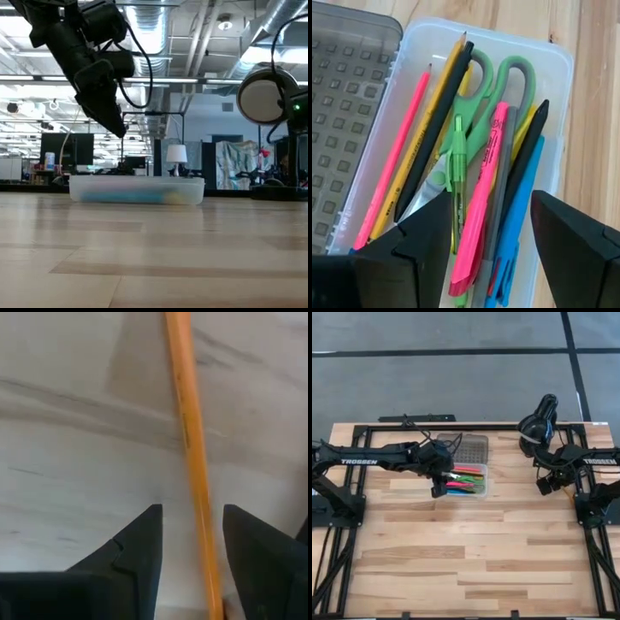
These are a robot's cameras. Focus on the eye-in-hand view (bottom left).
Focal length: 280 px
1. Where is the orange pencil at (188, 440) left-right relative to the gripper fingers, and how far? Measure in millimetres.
For the orange pencil at (188, 440): 2 mm to the left.
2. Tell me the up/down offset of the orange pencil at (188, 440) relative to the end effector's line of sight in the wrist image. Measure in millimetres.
A correction of 27 mm up.
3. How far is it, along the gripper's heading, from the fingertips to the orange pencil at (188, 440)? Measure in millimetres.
13 mm.
